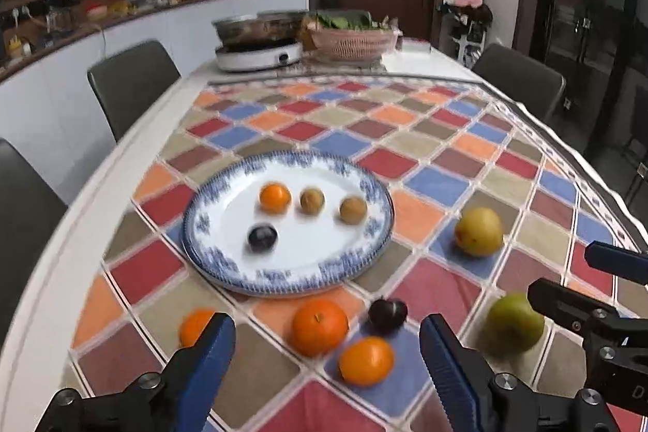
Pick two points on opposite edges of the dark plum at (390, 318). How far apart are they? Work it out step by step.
True size ≈ 2.9 cm
Endpoints: (367, 314), (405, 321)
Size in pixels = √((405 - 367)² + (321 - 314)²) = 39 px
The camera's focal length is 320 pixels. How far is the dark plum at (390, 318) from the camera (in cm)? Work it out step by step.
Distance from the camera = focal length · true size / size in pixels = 320 · 2.9 / 39 = 23.8 cm
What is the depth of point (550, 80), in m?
0.595
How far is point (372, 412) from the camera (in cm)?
19.2
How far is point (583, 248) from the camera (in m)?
0.297
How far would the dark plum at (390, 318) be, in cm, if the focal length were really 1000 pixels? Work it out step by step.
Distance from the camera = focal length · true size / size in pixels = 1000 · 2.9 / 39 = 74.4 cm
